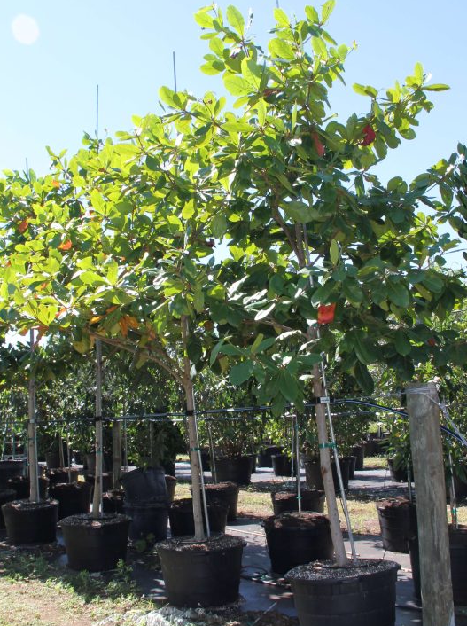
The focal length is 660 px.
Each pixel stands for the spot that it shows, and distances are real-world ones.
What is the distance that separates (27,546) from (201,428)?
19.4 ft

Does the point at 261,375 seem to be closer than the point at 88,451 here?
Yes

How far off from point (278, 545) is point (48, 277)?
3.26m

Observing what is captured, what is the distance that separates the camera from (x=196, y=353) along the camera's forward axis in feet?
14.1

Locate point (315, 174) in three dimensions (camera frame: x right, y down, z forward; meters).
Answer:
(0.43, -0.73, 3.50)

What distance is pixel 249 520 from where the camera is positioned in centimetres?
925

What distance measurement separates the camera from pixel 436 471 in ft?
12.3

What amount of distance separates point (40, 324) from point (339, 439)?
8083 mm

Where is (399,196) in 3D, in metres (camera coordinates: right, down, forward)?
(0.91, -0.64, 3.64)

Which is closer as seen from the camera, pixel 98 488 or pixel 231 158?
pixel 231 158

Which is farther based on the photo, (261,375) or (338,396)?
(338,396)

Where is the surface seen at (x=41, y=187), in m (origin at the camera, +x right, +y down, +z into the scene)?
(-1.86, -1.21, 6.42)

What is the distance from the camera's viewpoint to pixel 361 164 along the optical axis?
12.1ft

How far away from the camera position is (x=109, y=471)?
13.9m

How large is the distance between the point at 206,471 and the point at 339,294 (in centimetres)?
1385

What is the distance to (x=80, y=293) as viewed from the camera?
382cm

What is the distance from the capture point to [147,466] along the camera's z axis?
9.06m

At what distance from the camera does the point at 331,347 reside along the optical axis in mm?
4215

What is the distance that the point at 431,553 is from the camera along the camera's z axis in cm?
371

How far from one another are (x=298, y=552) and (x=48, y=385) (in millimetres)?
3994

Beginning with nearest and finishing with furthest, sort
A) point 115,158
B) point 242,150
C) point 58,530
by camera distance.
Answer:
1. point 242,150
2. point 115,158
3. point 58,530

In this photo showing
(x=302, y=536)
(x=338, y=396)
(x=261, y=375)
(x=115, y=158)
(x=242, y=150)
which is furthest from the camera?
(x=338, y=396)

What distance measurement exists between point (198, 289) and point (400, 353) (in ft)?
3.61
